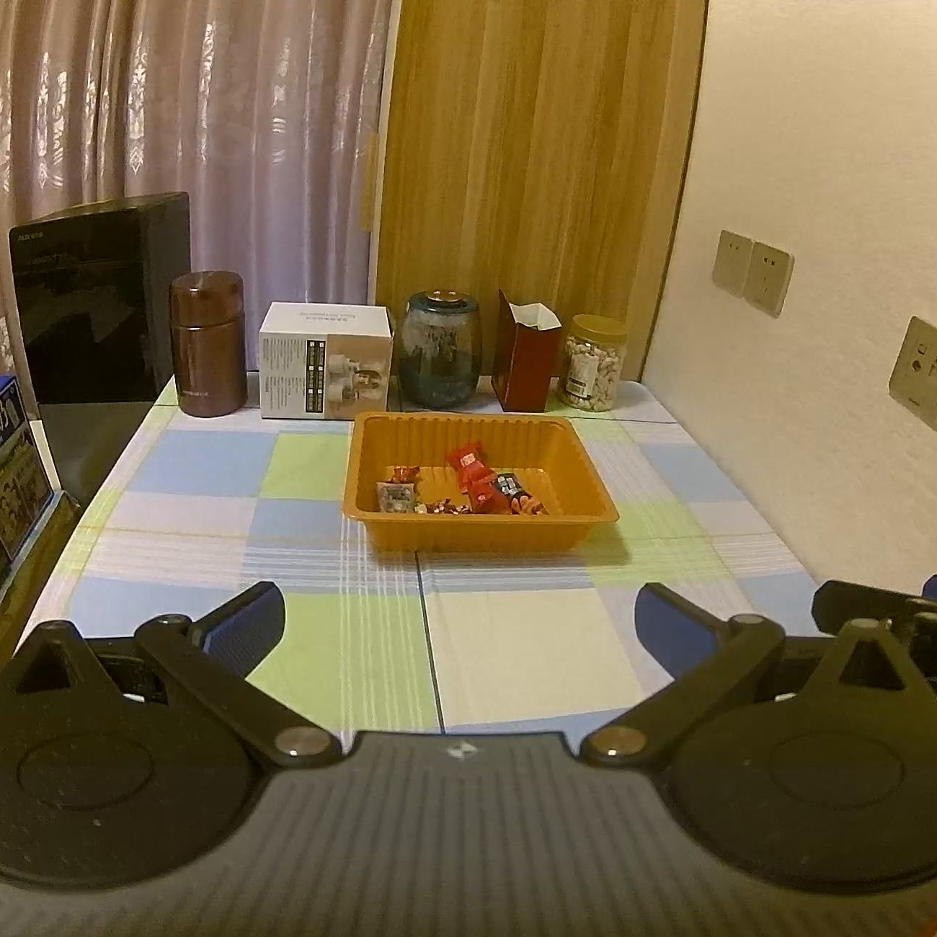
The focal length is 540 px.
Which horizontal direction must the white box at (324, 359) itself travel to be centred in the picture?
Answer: right
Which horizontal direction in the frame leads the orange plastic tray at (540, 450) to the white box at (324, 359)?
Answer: left
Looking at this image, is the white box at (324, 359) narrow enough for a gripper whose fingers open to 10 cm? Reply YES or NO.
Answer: NO
